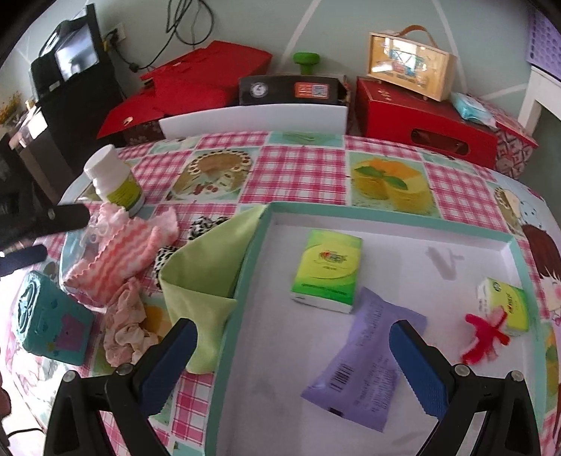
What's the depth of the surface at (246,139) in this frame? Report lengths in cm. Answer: Its depth is about 36.0 cm.
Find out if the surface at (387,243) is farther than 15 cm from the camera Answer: yes
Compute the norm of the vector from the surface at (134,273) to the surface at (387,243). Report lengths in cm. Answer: About 26.0 cm, straight-line.
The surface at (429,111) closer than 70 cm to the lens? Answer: yes
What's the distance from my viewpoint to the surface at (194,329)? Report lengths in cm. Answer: Its depth is about 9.6 cm.
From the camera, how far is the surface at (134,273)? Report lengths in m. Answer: Looks like 0.205 m.
